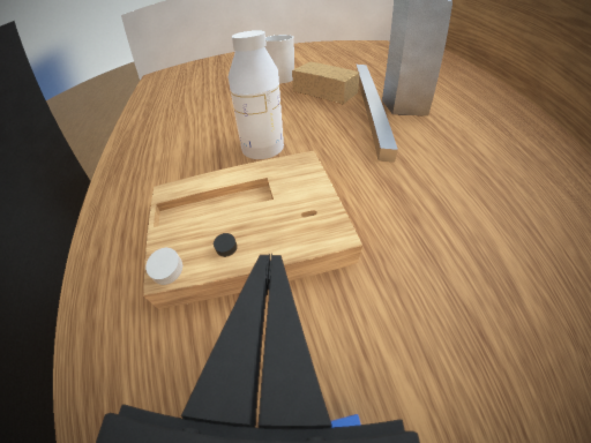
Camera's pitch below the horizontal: 51 degrees
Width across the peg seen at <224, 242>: 1.6 centimetres
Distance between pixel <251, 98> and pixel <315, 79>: 17.3 centimetres
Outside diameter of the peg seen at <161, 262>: 2.6 centimetres
